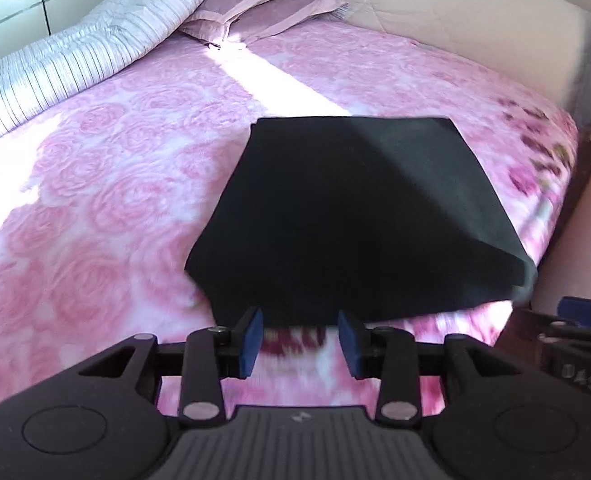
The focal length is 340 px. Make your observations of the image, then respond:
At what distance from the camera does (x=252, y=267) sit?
24.5 centimetres

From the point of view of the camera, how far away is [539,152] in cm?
40.2

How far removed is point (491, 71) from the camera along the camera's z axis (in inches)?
24.69

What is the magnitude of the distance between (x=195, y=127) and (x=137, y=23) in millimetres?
416

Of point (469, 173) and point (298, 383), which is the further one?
point (469, 173)

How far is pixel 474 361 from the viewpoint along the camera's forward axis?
8.1cm

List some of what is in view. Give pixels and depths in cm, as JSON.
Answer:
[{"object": "black garment", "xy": [348, 211], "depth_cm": 26.8}, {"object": "pink rose-patterned blanket", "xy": [104, 197], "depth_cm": 35.9}, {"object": "striped white quilt", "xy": [59, 53], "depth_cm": 53.5}]

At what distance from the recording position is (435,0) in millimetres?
651

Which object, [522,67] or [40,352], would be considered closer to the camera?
[40,352]

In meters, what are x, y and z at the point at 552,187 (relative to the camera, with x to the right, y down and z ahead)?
(0.343, -0.068, 0.355)

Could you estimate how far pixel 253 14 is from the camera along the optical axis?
2.315 ft

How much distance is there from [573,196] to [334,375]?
865 mm

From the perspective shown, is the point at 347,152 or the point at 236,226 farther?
the point at 347,152

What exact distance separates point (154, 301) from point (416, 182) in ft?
0.797

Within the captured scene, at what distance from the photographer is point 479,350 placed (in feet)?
0.270

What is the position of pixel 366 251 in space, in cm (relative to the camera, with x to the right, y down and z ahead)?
(5.3, 0.9, 25.1)

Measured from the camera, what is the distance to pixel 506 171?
373 mm

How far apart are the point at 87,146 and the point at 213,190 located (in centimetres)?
26.8
